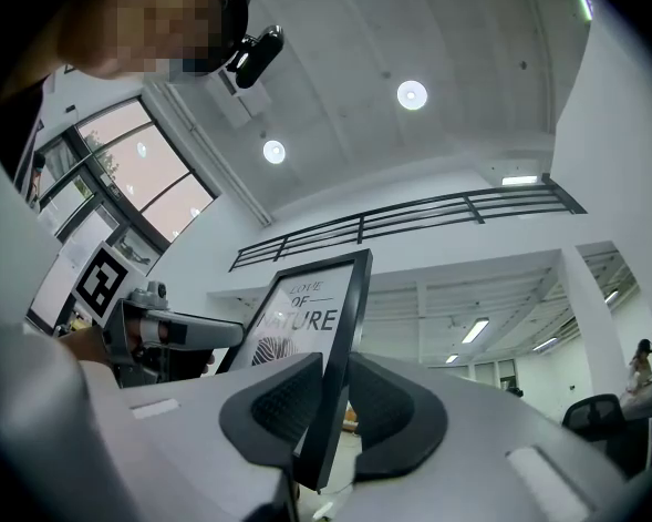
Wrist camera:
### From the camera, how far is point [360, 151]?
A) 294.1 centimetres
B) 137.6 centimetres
A

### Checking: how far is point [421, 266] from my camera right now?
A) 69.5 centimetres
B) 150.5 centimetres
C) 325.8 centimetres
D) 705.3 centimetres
B

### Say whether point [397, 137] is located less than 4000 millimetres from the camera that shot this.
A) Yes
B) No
A

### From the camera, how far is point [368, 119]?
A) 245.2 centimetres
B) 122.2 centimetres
A

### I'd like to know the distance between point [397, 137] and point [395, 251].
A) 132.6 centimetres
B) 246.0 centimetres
B

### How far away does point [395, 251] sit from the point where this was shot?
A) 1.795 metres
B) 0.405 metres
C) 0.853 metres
A

